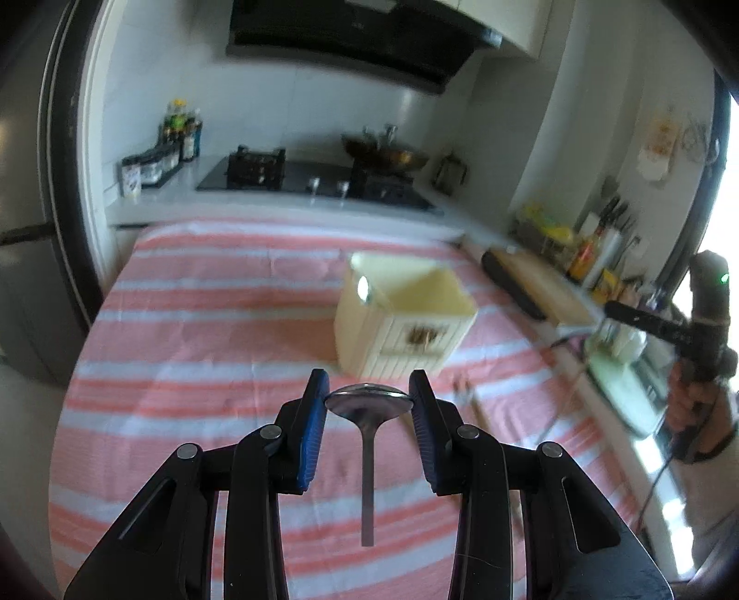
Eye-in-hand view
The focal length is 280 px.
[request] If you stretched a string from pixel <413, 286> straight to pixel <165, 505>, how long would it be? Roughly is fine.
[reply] Between pixel <413, 286> and pixel <165, 505>, the distance is 43 cm.
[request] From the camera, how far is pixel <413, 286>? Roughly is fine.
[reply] The estimated depth of pixel <413, 286> from the camera is 44 cm.
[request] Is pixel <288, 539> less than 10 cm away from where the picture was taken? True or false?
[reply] false
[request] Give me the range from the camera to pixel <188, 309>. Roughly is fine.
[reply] Pixel <188, 309> has a depth from the camera of 39 cm.
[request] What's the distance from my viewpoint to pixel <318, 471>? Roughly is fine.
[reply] The range from the camera to pixel <318, 471> is 27 cm.
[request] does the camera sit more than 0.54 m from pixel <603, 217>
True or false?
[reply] true
